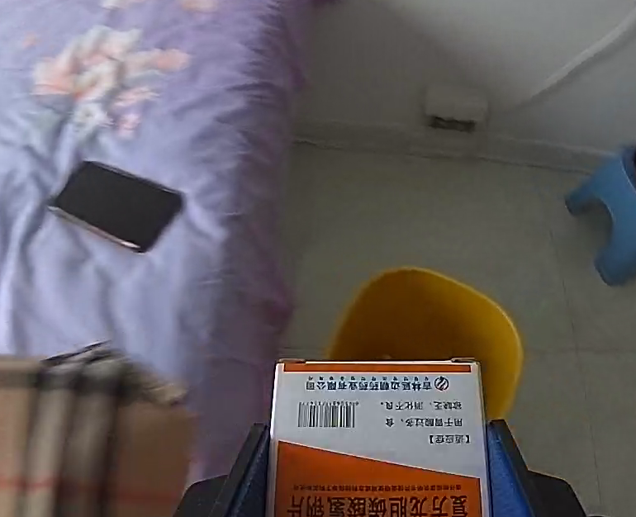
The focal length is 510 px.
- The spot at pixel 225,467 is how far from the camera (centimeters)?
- 38.8 centimeters
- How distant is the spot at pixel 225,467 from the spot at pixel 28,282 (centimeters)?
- 27.4 centimeters
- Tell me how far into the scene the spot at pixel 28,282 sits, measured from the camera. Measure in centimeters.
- 45.9 centimeters
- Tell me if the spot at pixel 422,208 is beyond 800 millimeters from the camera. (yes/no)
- yes
